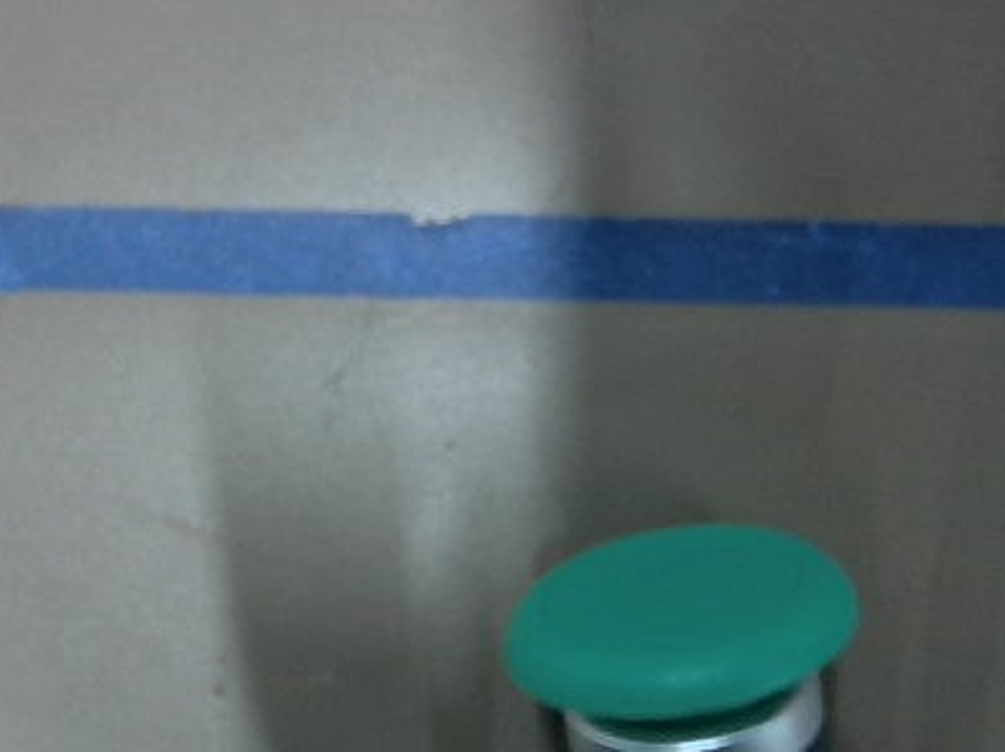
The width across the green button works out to 0.038 metres.
